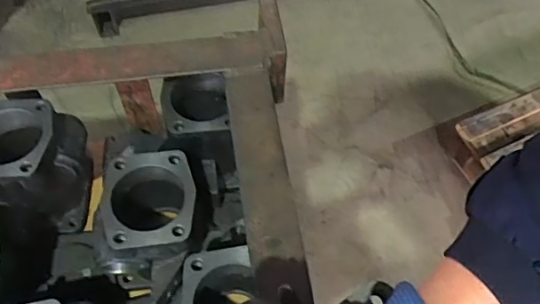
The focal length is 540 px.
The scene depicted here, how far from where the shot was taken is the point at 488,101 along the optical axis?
141.6 centimetres

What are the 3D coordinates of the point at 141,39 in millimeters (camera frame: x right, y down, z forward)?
(-383, -335, 1598)

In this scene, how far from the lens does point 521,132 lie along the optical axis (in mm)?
1236

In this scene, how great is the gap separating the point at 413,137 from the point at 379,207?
0.212 m

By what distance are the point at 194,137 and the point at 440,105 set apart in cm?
97.8

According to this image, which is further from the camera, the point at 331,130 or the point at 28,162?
the point at 331,130

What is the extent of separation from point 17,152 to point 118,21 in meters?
0.990

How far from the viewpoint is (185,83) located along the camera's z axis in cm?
62.3

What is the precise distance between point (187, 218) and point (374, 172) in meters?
0.816

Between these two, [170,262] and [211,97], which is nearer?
[170,262]

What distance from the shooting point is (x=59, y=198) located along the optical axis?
60.2 centimetres

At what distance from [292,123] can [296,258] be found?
928 millimetres

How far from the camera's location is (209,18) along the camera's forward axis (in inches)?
63.55

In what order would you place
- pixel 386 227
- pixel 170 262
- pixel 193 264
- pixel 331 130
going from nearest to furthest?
pixel 193 264
pixel 170 262
pixel 386 227
pixel 331 130

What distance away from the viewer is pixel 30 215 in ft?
1.994

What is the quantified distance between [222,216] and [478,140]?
792 mm

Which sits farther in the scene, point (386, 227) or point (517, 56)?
point (517, 56)

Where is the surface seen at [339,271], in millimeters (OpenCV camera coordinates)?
(155, 265, 1190)

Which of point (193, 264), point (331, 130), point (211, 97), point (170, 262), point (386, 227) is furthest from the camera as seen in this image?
point (331, 130)

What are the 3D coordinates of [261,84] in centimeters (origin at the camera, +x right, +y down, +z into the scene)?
(-0.9, -7.4, 59.2)

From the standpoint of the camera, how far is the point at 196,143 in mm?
600

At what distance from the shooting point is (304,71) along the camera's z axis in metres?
1.472

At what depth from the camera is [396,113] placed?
1.381m
